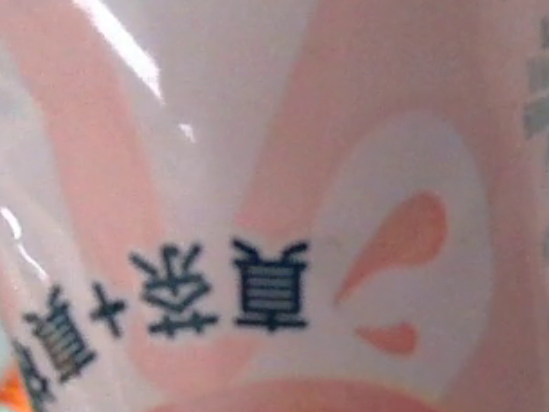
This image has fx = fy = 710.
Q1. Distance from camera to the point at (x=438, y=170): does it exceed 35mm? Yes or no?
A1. yes

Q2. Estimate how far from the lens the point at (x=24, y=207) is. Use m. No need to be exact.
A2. 0.06m

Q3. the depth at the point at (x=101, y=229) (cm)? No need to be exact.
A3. 5cm

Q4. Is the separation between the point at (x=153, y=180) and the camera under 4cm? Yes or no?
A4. no

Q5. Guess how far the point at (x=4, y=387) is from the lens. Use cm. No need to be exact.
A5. 35cm

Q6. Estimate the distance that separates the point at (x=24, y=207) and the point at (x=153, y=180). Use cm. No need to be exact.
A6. 1cm

